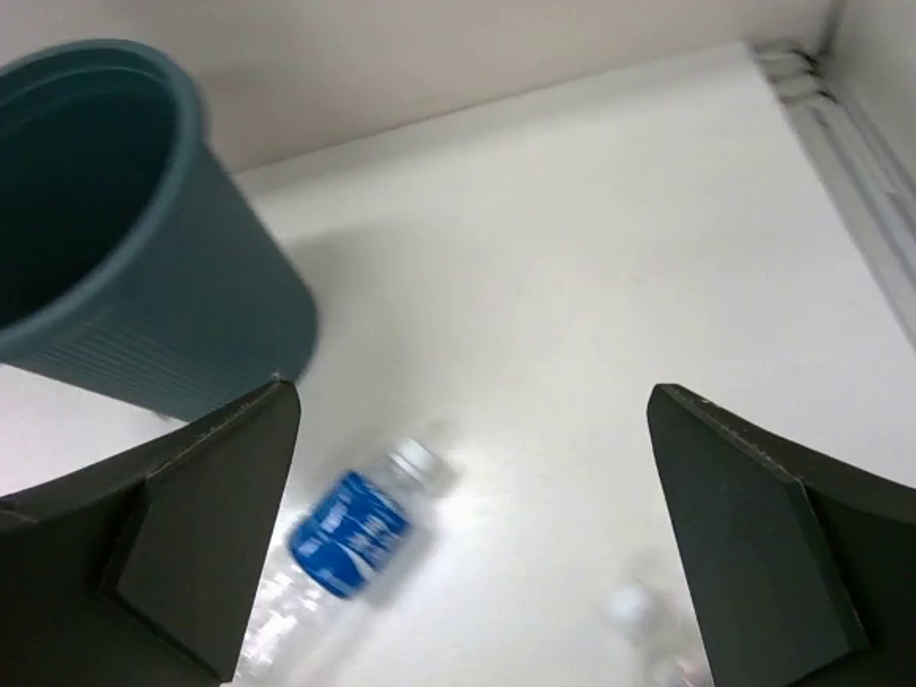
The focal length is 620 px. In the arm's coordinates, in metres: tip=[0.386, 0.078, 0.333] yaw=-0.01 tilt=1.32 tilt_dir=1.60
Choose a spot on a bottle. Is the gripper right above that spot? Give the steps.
Bottle: pixel (343, 544)
Spot straight below the gripper: (552, 544)
Gap right in the image ≈ -0.136 m
Gap up in the image ≈ -0.002 m
Image right, in the arm's axes = (cos(yaw), sin(yaw)) = (cos(-0.01), sin(-0.01)) = (1.000, -0.010)
Image up, in the arm's axes = (-sin(yaw), cos(yaw)) = (0.010, 1.000)
Move = gap right * image right + gap up * image up = -0.136 * (1.000, -0.010) + (-0.002) * (0.010, 1.000) = (-0.136, -0.001) m
Goal = tip + move = (0.386, 0.078) + (-0.136, -0.001) = (0.250, 0.077) m
Distance to move = sqrt((-0.136)^2 + (-0.001)^2) = 0.136 m
Lined up (within 0.02 m)? 0.136 >= 0.02, so no
